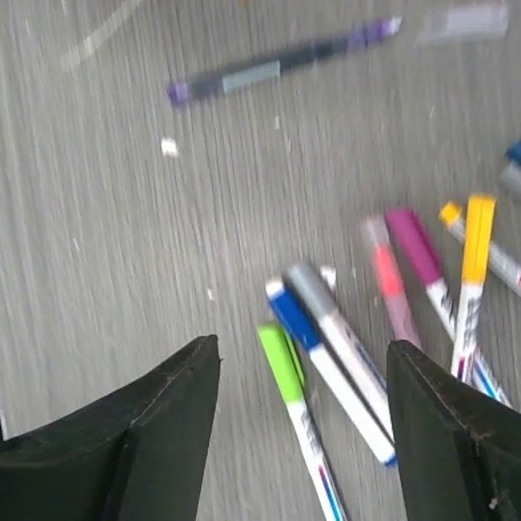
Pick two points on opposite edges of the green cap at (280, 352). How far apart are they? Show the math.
Physical size: about 4.1 cm
Edges: (270, 324), (298, 399)
Size in pixels = sqrt((298 - 270)^2 + (399 - 324)^2) = 80 px
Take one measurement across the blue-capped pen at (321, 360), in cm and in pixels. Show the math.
Physical size: about 11.2 cm
Edges: (268, 281), (390, 464)
Size in pixels = sqrt((390 - 268)^2 + (464 - 281)^2) = 220 px
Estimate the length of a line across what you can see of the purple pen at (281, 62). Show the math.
Physical size: about 12.1 cm
Edges: (169, 97), (399, 27)
Size in pixels = sqrt((399 - 169)^2 + (97 - 27)^2) = 240 px
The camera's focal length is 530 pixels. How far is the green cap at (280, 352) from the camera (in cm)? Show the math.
Depth = focal length * physical size / size in pixels = 530 * 4.1 / 80 = 27.2 cm
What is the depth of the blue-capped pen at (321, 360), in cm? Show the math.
Depth = focal length * physical size / size in pixels = 530 * 11.2 / 220 = 27.0 cm
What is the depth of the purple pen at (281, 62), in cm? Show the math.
Depth = focal length * physical size / size in pixels = 530 * 12.1 / 240 = 26.7 cm
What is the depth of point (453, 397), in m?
0.097
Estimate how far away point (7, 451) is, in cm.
7.1
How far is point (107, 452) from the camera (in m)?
0.070
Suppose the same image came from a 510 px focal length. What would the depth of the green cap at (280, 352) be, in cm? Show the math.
Depth = focal length * physical size / size in pixels = 510 * 4.1 / 80 = 26.1 cm
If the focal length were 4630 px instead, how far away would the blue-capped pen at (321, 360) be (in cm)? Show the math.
Depth = focal length * physical size / size in pixels = 4630 * 11.2 / 220 = 235.7 cm
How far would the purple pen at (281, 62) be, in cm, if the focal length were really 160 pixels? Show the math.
Depth = focal length * physical size / size in pixels = 160 * 12.1 / 240 = 8.1 cm
